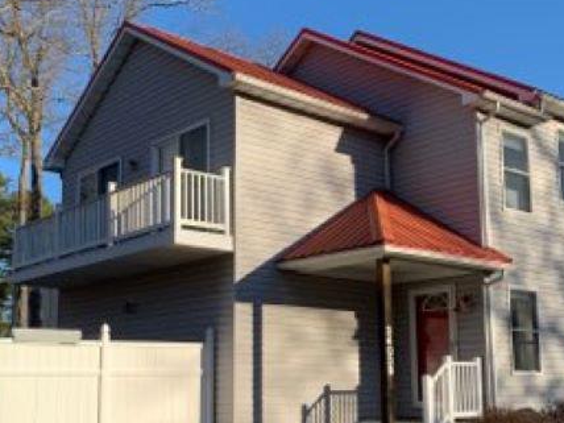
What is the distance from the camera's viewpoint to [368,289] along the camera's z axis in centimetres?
1589

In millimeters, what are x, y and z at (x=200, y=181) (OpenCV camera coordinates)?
(-1360, -502, 14044)

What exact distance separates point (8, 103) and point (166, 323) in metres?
18.3

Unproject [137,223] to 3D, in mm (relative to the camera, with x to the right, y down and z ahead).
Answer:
(-2485, 210, 14357)

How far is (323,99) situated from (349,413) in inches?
230

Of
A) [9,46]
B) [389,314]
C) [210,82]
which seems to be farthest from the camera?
[9,46]

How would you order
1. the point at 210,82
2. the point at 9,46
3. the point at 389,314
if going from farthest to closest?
the point at 9,46 > the point at 210,82 > the point at 389,314

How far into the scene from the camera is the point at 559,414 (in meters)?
13.0

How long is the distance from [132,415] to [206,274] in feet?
9.38

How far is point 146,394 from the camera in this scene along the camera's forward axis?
523 inches

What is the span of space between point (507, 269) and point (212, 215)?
5.68m

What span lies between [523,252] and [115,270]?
794 centimetres

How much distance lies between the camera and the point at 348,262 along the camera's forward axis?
1371cm

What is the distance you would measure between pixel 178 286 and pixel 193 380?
83.4 inches

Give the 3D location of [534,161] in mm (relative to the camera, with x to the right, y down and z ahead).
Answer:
(5061, -995, 16768)

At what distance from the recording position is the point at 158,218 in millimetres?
13846

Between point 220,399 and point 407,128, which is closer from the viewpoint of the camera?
point 220,399

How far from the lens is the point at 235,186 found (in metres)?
14.4

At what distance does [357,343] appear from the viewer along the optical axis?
50.9ft

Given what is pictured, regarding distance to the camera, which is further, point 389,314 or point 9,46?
point 9,46

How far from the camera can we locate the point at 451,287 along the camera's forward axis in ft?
50.4

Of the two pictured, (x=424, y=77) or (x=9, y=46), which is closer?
(x=424, y=77)

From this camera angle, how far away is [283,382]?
14108mm
